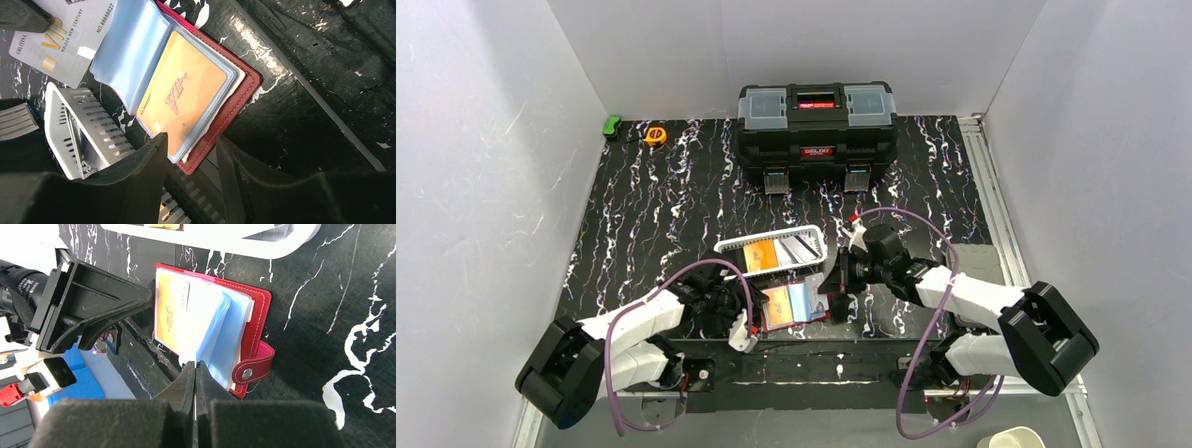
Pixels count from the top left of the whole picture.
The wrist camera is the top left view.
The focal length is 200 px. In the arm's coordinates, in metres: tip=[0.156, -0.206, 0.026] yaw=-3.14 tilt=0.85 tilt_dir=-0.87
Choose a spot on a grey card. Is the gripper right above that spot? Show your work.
Grey card: at (55, 39)
Going straight down, the gripper lands at: (194, 136)
Offset right in the image ≈ -0.100 m
Offset up in the image ≈ 0.071 m
Image right, in the arm's axes = (cos(yaw), sin(yaw)) = (cos(-3.14), sin(-3.14)) = (-1.000, -0.002)
Image up, in the arm's axes = (-sin(yaw), cos(yaw)) = (0.002, -1.000)
Move = offset right * image right + offset up * image up = -0.100 * (-1.000, -0.002) + 0.071 * (0.002, -1.000) = (0.100, -0.071) m
New position = tip + move = (0.156, -0.206) + (0.100, -0.071) = (0.256, -0.277) m
Length of the move = sqrt(0.100^2 + (-0.071)^2) = 0.123 m
Lined up (within 0.02 m)? 0.123 >= 0.02, so no
